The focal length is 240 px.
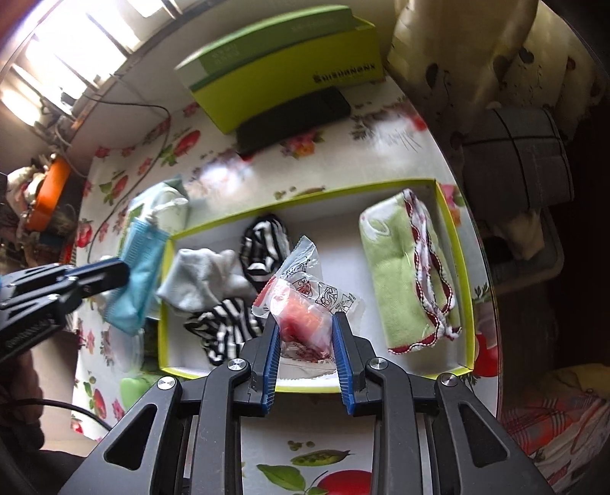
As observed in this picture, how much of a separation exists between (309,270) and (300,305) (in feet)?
0.08

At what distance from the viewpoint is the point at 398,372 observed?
0.07 m

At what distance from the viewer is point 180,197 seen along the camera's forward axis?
0.27m

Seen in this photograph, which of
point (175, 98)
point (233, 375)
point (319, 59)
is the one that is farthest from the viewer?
point (175, 98)

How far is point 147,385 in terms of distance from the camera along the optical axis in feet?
0.60

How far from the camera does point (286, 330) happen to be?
11.2cm

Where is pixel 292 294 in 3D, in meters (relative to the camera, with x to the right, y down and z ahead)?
(-0.006, 0.018, 0.121)

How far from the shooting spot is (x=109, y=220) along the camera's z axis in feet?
1.32

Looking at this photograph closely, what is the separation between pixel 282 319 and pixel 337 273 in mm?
95

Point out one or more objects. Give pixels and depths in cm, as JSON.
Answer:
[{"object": "white sock", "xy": [202, 278], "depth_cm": 19.0}, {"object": "folded green towel", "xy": [403, 274], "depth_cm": 15.2}, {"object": "tray", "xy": [461, 267], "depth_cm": 14.0}]

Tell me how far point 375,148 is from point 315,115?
0.314 ft

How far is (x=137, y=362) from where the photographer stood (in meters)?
0.18

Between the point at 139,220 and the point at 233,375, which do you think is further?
the point at 139,220

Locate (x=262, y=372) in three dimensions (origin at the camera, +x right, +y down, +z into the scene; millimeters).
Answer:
(-15, 40, 75)

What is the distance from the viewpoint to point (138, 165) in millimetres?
427

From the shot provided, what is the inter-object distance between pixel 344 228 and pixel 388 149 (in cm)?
10.9

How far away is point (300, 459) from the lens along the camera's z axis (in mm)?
159

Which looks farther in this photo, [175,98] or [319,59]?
[175,98]
